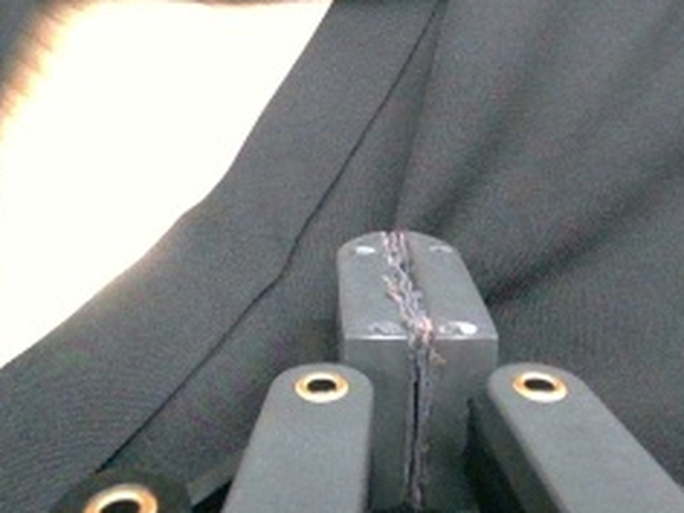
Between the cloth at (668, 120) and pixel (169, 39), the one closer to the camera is the cloth at (668, 120).
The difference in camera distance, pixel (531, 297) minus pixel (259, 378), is three centimetres.
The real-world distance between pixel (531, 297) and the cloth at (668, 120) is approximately six centimetres.
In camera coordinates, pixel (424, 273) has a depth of nine centimetres.
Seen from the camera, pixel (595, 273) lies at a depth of fifteen centimetres.
